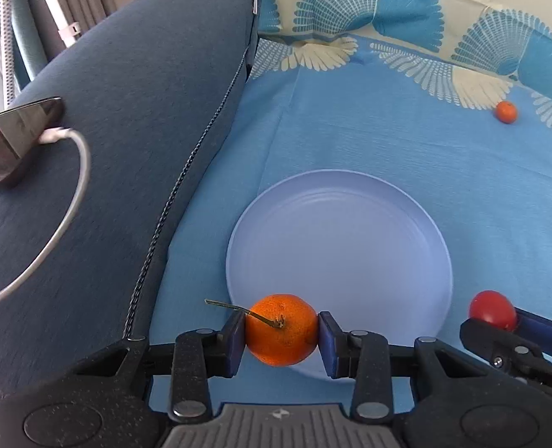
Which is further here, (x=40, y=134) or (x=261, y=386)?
(x=261, y=386)

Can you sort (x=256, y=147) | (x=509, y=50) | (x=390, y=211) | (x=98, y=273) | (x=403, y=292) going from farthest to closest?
(x=509, y=50) → (x=256, y=147) → (x=390, y=211) → (x=403, y=292) → (x=98, y=273)

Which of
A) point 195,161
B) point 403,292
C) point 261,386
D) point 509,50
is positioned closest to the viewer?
point 261,386

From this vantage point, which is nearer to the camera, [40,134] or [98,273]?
[40,134]

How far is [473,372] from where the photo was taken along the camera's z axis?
0.069m

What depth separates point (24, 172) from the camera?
0.484ft

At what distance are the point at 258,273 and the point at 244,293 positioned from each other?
0.93 inches

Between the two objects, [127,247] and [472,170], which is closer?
[127,247]

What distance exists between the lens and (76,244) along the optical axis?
17.3 cm

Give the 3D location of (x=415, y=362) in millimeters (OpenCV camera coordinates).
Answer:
(44, 43, 84)

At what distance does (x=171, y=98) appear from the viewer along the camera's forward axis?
26.9cm

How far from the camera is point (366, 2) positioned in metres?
0.405

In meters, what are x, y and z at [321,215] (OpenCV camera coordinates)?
(0.043, -0.009, 0.296)

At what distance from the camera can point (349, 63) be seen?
0.456m

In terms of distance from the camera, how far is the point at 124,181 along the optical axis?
0.711ft

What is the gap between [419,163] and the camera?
0.346m

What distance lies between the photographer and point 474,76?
0.416 meters

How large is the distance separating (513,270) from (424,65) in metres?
0.366

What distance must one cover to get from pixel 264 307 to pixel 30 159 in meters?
0.170

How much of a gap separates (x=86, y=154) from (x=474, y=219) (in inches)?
14.39

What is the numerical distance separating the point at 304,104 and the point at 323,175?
14.5cm

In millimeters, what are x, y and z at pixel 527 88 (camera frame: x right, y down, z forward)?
(456, -260, 392)

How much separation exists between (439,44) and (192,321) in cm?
57.0
